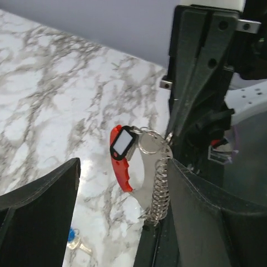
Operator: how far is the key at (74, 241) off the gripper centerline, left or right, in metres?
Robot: left 0.099 metres
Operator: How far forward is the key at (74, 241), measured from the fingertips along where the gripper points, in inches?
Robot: approx. 1.0 inches
